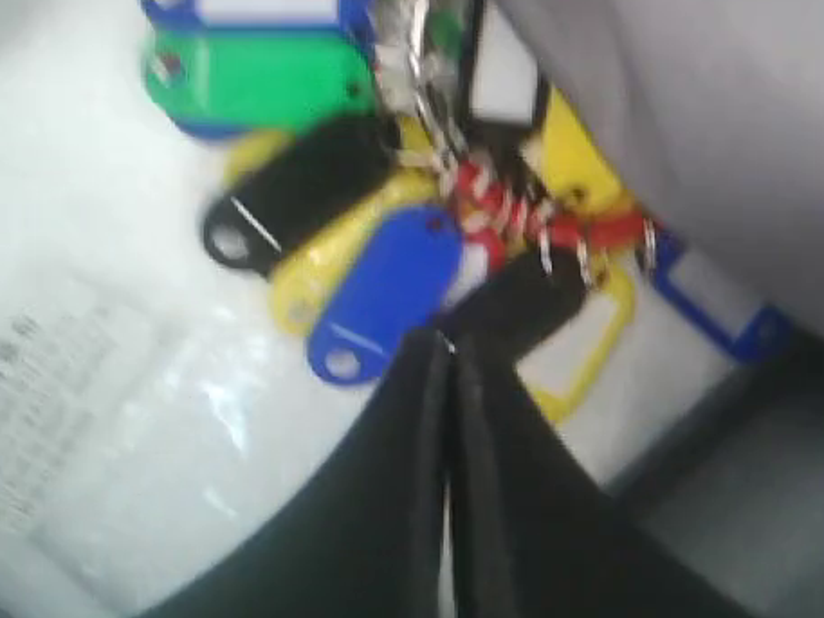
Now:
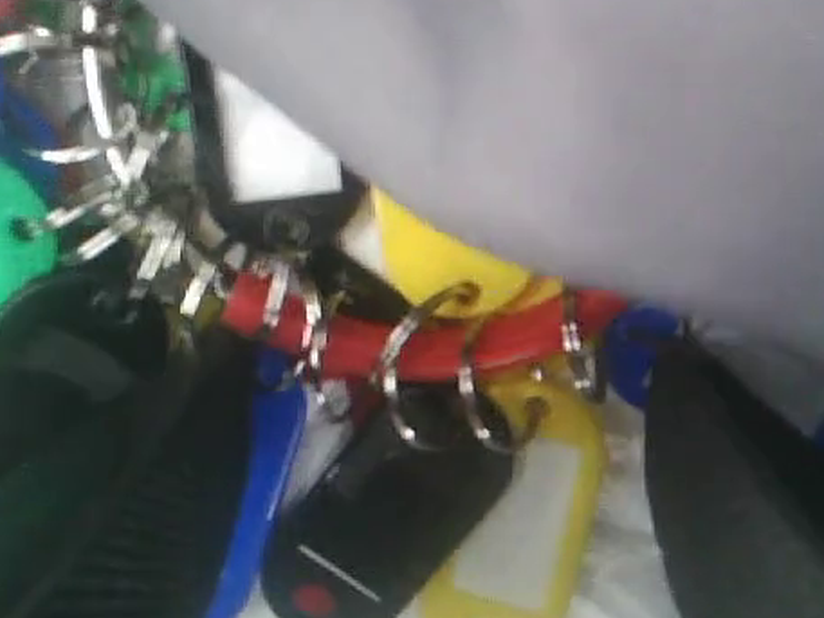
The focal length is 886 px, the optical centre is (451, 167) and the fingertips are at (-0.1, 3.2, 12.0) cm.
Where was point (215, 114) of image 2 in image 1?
[474, 60]
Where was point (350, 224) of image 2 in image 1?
[526, 140]
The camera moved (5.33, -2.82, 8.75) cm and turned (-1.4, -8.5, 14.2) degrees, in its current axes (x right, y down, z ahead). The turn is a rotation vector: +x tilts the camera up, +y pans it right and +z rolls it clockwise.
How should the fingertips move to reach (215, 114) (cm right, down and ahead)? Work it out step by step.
Same point in image 1: (474, 60)
Lens distortion: small
Without the rotation = (474, 60) rotated by (1.4, 8.5, -14.2) degrees = (576, 18)
Shift in x = 576 − 215 = 361 px
Pixels from centre = 576 − 451 = 125 px
Depth = (focal length × move right − pixels from centre × move ahead) ÷ shift = (886 × 5.33 − 125 × 8.75) ÷ 361 = (4722.38 − 1093.75) ÷ 361 = 3628.63 ÷ 361 = 10.1 cm
Right of the camera = (x − centre x) × depth ÷ focal length = (215 − 451) × 10.1 ÷ 886 = -2.7 cm
Down from the camera = (y − centre y) × depth ÷ focal length = (114 − 167) × 10.1 ÷ 886 = -0.6 cm
Offset = (right, down, depth) − fingertips = (-2.7, -0.6, 10.1) − (-0.1, 3.2, 12.0) = (-2.6, -3.8, -1.9) cm
Between the fingers? no
